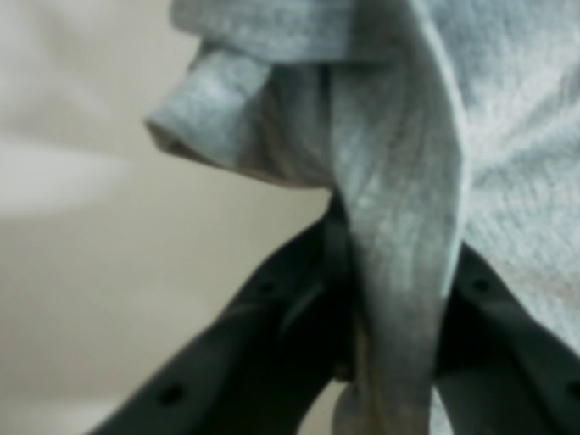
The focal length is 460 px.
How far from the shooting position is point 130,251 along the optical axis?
17.9 cm

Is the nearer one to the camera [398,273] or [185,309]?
[398,273]

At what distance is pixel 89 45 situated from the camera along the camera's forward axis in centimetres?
17.1

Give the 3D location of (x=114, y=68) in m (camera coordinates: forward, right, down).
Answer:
(0.170, -0.056, -0.049)

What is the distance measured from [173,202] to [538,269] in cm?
12.3

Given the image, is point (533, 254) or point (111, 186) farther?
point (111, 186)

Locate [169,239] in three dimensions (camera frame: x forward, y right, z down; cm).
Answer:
(17.3, -4.1, 0.8)

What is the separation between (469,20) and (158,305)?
140 millimetres

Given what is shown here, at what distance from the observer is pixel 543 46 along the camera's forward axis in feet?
0.37

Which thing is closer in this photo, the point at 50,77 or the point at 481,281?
the point at 481,281

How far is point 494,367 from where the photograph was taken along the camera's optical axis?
6.9 cm

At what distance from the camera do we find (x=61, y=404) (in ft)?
0.66

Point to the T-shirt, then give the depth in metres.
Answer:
(397, 270), 0.087 metres

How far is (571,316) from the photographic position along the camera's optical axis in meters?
0.13

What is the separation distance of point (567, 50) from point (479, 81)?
0.093 ft

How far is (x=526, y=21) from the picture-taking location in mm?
112

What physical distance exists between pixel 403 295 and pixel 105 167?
0.418 ft

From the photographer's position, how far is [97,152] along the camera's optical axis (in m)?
0.18
